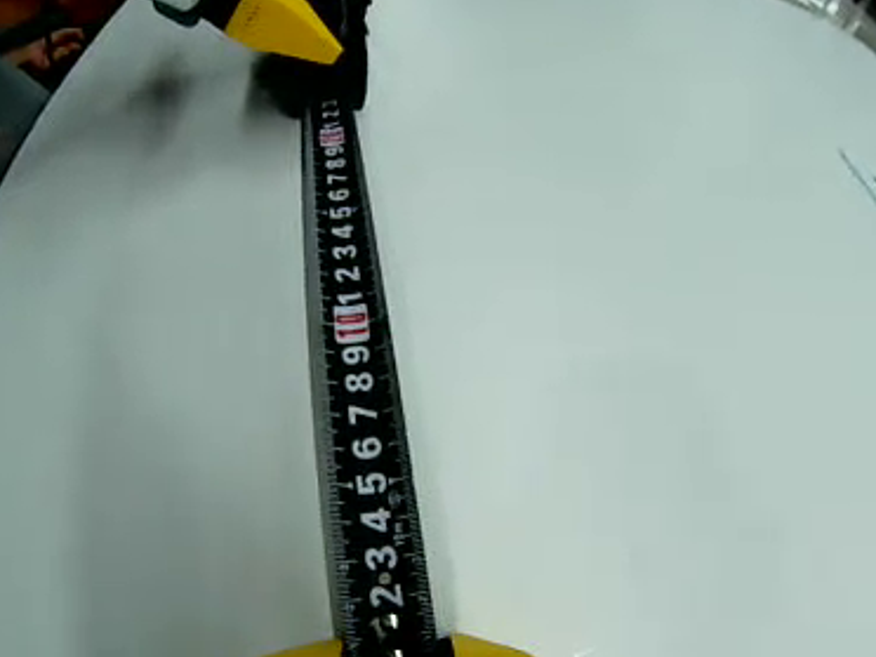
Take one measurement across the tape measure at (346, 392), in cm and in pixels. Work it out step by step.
True size ≈ 2.1 cm
Edges: (317, 397), (396, 385)
Apparent size = √((396 - 317)² + (397 - 385)²) = 80 px
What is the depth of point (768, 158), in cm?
18.9
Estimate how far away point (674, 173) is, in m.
0.182
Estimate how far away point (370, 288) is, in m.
0.141
